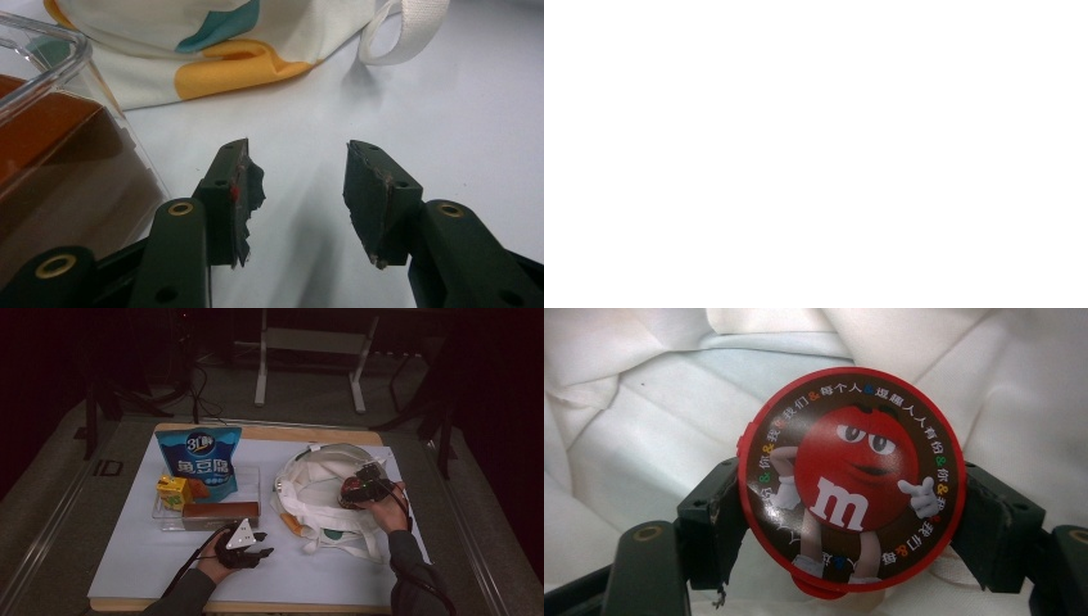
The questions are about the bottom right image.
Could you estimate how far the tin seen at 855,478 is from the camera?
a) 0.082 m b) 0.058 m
a) 0.082 m
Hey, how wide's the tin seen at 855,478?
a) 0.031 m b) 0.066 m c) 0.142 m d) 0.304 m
b) 0.066 m
